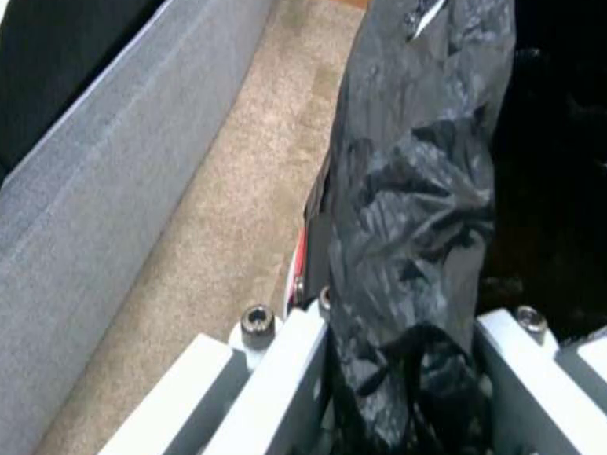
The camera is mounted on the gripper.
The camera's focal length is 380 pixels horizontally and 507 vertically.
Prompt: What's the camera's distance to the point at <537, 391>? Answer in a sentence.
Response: The distance between the camera and the point at <537, 391> comes out to 7 centimetres.

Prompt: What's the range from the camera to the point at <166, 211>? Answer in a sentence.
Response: In this image, the depth of the point at <166, 211> is roughly 53 centimetres.

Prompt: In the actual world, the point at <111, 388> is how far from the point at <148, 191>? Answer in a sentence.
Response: The point at <111, 388> and the point at <148, 191> are 17 centimetres apart.

